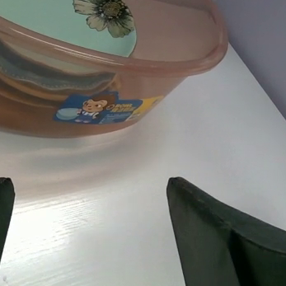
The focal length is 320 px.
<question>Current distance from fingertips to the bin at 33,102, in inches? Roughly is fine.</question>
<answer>The fingertips are 8 in from the bin at 33,102.</answer>
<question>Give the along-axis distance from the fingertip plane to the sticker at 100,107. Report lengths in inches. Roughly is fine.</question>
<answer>Around 7 in to go.</answer>
